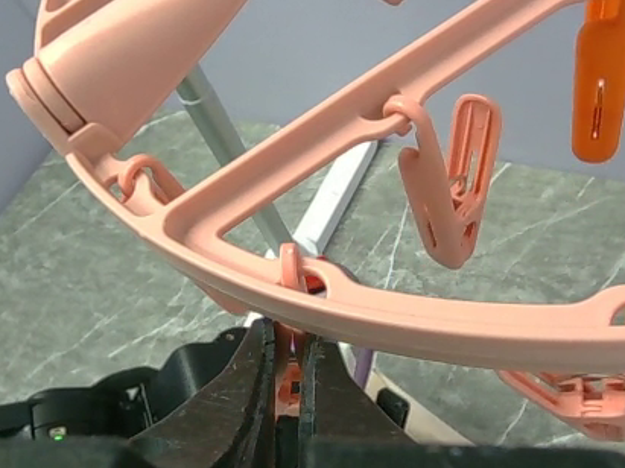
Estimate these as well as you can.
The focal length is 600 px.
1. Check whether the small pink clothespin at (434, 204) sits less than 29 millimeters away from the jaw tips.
No
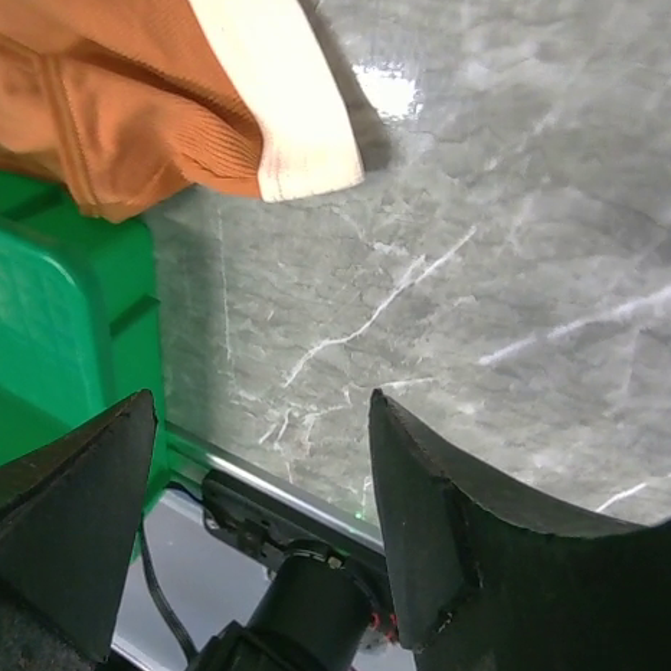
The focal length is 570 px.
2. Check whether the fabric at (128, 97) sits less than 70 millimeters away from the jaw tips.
No
